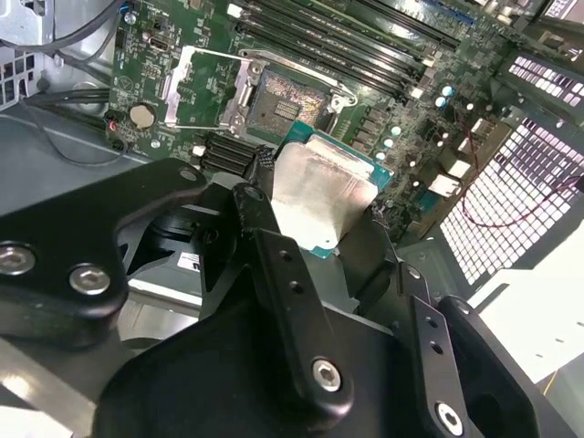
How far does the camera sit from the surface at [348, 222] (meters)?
0.153m

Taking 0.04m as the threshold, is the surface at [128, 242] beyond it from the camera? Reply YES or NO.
YES

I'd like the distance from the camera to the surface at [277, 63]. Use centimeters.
28.2cm

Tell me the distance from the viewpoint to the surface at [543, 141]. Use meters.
0.245m

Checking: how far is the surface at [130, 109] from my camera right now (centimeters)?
30.7cm

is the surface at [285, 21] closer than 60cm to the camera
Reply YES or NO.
YES

